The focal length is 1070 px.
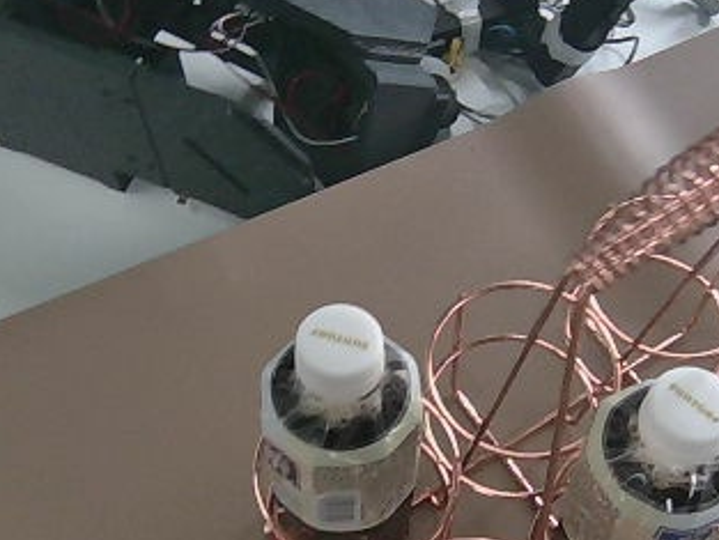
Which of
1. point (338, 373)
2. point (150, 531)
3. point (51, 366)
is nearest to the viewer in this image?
point (338, 373)

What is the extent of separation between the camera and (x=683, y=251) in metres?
0.623

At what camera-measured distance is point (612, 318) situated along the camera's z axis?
60.6 cm

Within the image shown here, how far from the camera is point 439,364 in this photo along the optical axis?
605mm

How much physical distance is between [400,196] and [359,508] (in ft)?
0.874

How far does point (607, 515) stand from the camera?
1.260 ft

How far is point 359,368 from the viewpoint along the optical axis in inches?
14.85

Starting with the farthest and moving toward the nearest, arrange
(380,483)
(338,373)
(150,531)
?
(150,531), (380,483), (338,373)

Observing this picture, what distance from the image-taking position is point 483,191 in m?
0.657

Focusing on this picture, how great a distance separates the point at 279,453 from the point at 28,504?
0.238m

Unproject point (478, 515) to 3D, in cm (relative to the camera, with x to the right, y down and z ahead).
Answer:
(6.3, 13.1, 55.9)

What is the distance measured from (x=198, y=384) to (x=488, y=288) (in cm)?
17.6

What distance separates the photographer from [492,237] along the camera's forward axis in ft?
2.104

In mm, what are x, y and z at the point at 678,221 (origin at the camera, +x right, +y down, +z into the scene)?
(99, -15, 326)

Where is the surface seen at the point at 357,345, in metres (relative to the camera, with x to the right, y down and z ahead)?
(-0.001, 0.027, 0.379)

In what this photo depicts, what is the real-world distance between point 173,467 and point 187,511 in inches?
1.06

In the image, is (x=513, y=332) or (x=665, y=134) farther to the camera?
(x=665, y=134)

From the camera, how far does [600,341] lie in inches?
23.52

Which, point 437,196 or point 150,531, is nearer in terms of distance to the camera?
point 150,531

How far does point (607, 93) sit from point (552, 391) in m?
0.211

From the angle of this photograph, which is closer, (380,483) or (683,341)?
(380,483)

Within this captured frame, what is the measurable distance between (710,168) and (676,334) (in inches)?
11.32

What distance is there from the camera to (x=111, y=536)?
0.577m
